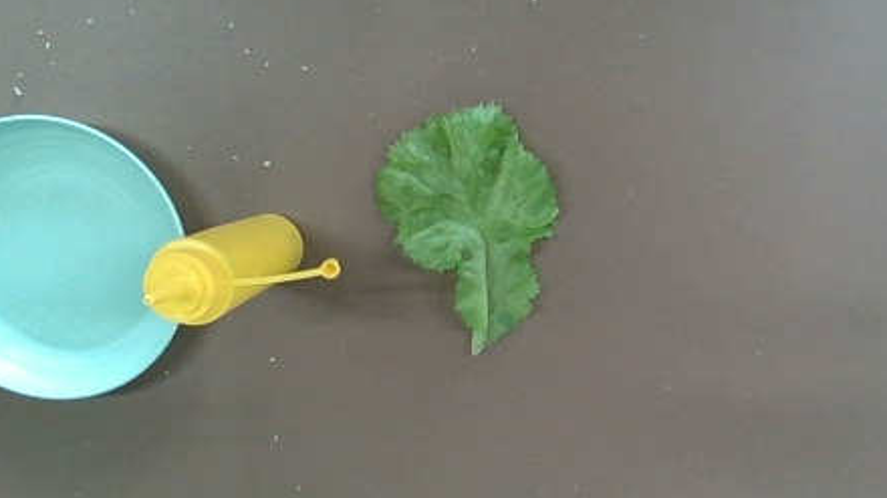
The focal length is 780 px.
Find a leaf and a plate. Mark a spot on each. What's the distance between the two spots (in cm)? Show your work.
Leaf: pixel (466, 198), depth ≈ 53.7 cm
Plate: pixel (37, 222), depth ≈ 54.8 cm
Difference in the image plane ≈ 30.6 cm
Depth difference = 54.8 − 53.7 = 1.1 cm
Total distance = √(difference in the image plane² + depth difference²) = √(30.6² + 1.1²) = 30.6 cm
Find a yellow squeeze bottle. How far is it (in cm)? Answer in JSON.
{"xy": [212, 269], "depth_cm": 40.9}
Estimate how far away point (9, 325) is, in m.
0.560
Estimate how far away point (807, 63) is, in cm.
52.8
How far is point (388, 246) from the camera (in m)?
0.553
